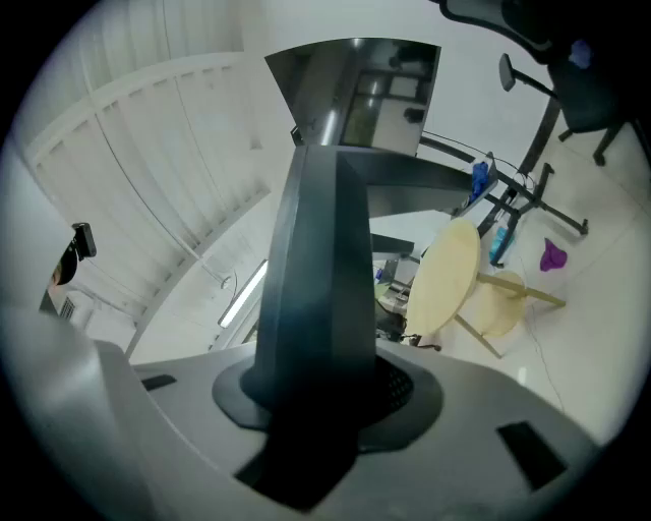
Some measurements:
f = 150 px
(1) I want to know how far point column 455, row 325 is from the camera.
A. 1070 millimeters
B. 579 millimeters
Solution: A.
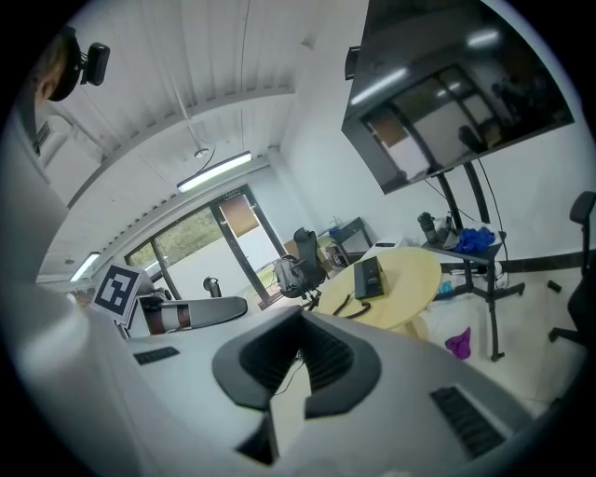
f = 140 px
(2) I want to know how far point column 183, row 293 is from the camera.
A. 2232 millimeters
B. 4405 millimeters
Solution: A.
